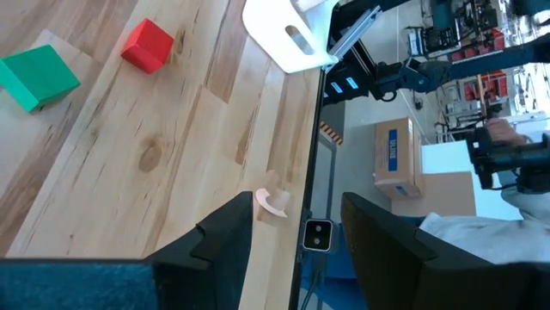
From the fingertips, how would one move along the gripper's axes to arrive at the green block? I need it in millimeters. No need to be exact. Leave out the unit. Positive means right and up and forward. (-165, 42, 89)
In the approach direction, what's the distance between the fingertips and the red cube? I need it in millimeters. No need to be exact. Leave out the unit. 160
left or right of the jaws: the red cube left
Should the arm shift up or down, in the image from its camera, to be aimed at the red cube? up
